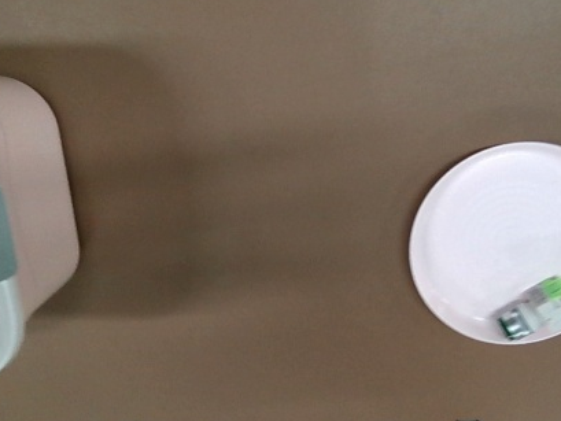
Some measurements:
Checking: how far is point <331, 56> from my camera right now (centimeters)? Roughly is fine.
Answer:
The depth is 44 centimetres.
Depth estimate for the small green-and-white component at <546, 306>, please. Give it in centimeters. Roughly is fine.
Answer:
The small green-and-white component at <546, 306> sits about 43 centimetres away.
How far does point <111, 3> lie from the point of view of this shot (centimeters)? Roughly is fine.
Answer:
Roughly 46 centimetres from the viewpoint.
depth from camera for point <213, 8>
Give it in centimeters. Roughly is fine.
Answer:
Close to 45 centimetres.
Range to point <54, 144> (centimeters)? Roughly is fine.
Answer:
48 centimetres or so.
Guess how far point <371, 147> is from the lens. Give it in centimeters. Roughly is fine.
Answer:
46 centimetres or so.
distance camera point <371, 236>
Give it in centimeters. Roughly is fine.
Answer:
That's 48 centimetres.
Point <222, 103>: less than 25 centimetres from camera? Write 1 for yes and 0 for no.
Answer:
0
